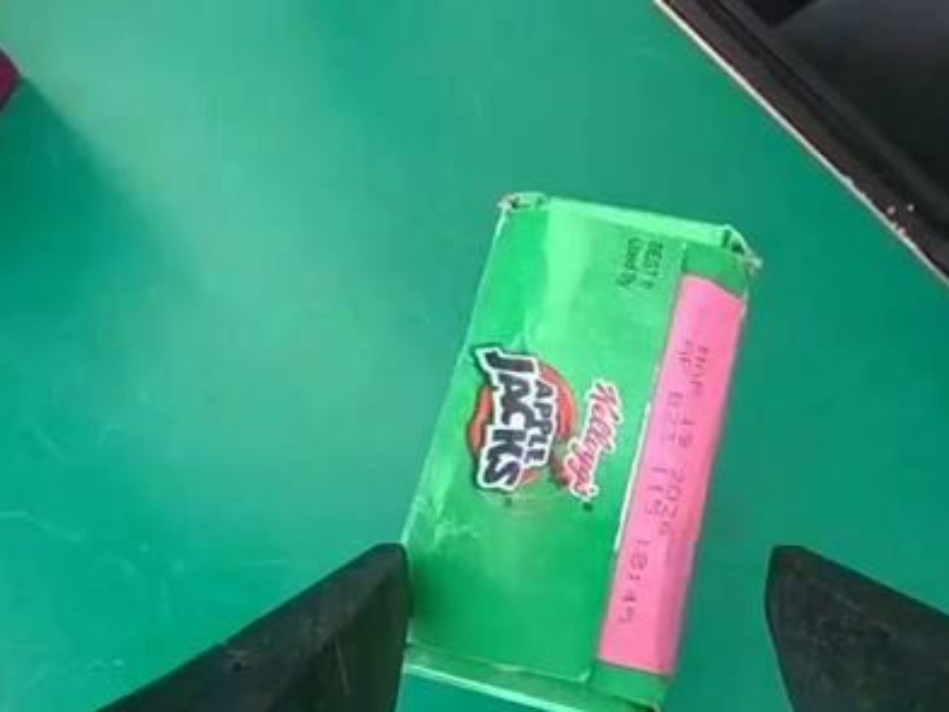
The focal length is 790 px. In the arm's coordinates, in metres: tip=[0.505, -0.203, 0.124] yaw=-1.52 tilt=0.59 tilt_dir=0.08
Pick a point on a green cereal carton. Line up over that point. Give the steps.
Green cereal carton: at (585, 467)
Spot straight below the gripper: (591, 578)
Offset right in the picture ≈ 0.000 m
Offset up in the picture ≈ 0.015 m
Picture right, in the arm's axes = (cos(yaw), sin(yaw)) = (cos(-1.52), sin(-1.52)) = (0.051, -0.999)
Picture up, in the arm's axes = (-sin(yaw), cos(yaw)) = (0.999, 0.051)
Move = offset right * picture right + offset up * picture up = 0.000 * (0.051, -0.999) + 0.015 * (0.999, 0.051) = (0.015, 0.001) m
New position = tip + move = (0.505, -0.203) + (0.015, 0.001) = (0.520, -0.202) m
Distance to move = sqrt(0.015^2 + 0.001^2) = 0.015 m
Lined up before the move (within 0.02 m)? 0.015 < 0.02, so yes
